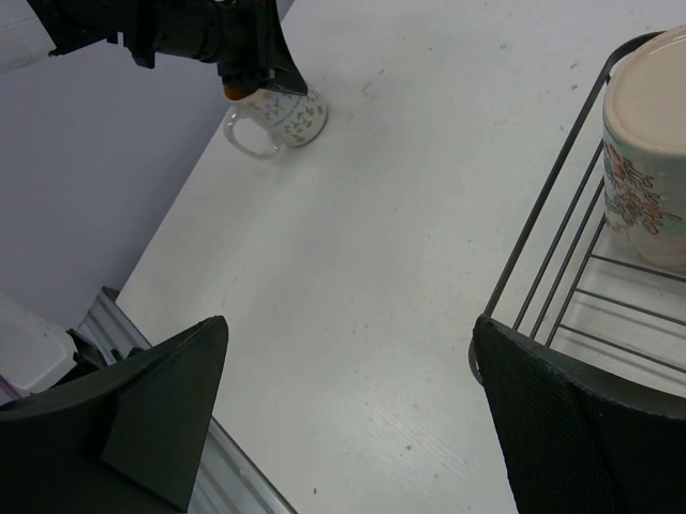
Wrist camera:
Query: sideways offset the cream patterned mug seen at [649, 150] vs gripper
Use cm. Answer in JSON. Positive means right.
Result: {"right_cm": 14.0}
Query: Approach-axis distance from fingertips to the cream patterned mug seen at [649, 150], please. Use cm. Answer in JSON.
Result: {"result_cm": 8.3}
